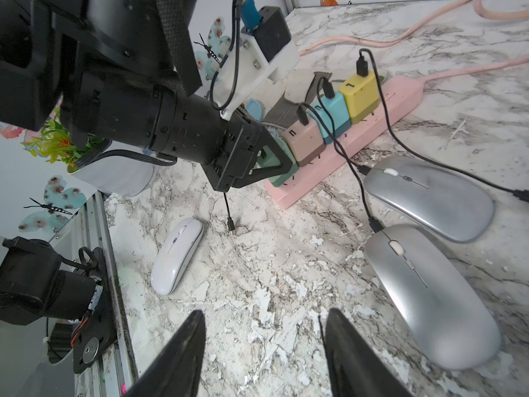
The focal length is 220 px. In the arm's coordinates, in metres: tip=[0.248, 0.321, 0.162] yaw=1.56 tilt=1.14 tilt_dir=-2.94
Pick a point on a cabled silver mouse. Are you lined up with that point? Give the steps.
Cabled silver mouse: at (427, 295)
Spot straight below the gripper: (328, 350)
Offset right in the image ~ 0.091 m
Offset up in the image ~ 0.033 m
Image right, in the arm's axes = (cos(yaw), sin(yaw)) = (cos(1.56), sin(1.56)) = (0.011, 1.000)
Image up, in the arm's axes = (-sin(yaw), cos(yaw)) = (-1.000, 0.011)
Move = offset right * image right + offset up * image up = 0.091 * (0.011, 1.000) + 0.033 * (-1.000, 0.011) = (-0.032, 0.091) m
Goal = tip + move = (0.248, 0.321) + (-0.032, 0.091) = (0.216, 0.412) m
Distance to move = sqrt((-0.032)**2 + 0.091**2) = 0.096 m
Lined up (within 0.02 m)? 0.096 >= 0.02, so no
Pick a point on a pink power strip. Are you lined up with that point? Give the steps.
Pink power strip: at (400, 92)
Spot straight below the gripper: (328, 350)
Offset right in the image ~ 0.141 m
Offset up in the image ~ 0.253 m
Image right, in the arm's axes = (cos(yaw), sin(yaw)) = (cos(1.56), sin(1.56)) = (0.011, 1.000)
Image up, in the arm's axes = (-sin(yaw), cos(yaw)) = (-1.000, 0.011)
Move = offset right * image right + offset up * image up = 0.141 * (0.011, 1.000) + 0.253 * (-1.000, 0.011) = (-0.251, 0.144) m
Goal = tip + move = (0.248, 0.321) + (-0.251, 0.144) = (-0.003, 0.465) m
Distance to move = sqrt((-0.251)**2 + 0.144**2) = 0.289 m
Lined up (within 0.02 m)? 0.289 >= 0.02, so no
